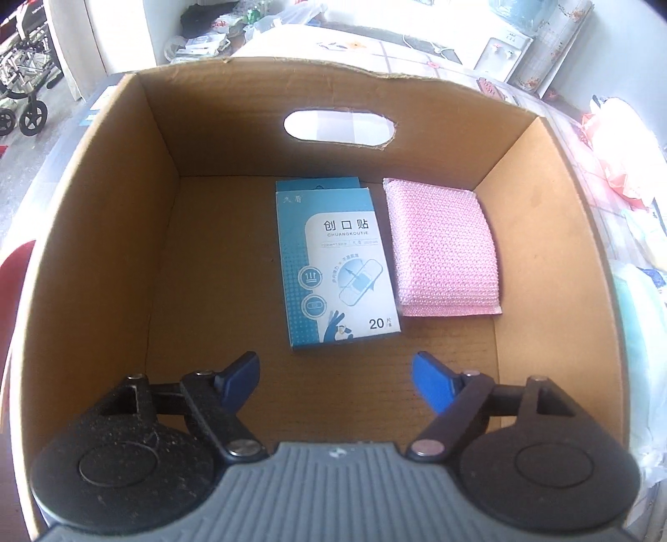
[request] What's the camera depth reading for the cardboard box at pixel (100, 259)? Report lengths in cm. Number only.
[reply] 13.0
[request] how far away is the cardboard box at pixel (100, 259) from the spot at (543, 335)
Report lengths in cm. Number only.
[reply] 27.4
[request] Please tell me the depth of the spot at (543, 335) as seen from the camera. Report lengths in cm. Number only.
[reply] 17.6
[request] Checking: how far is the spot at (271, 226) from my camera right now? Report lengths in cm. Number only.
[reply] 23.5
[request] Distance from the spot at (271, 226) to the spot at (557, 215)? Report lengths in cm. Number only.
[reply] 20.9
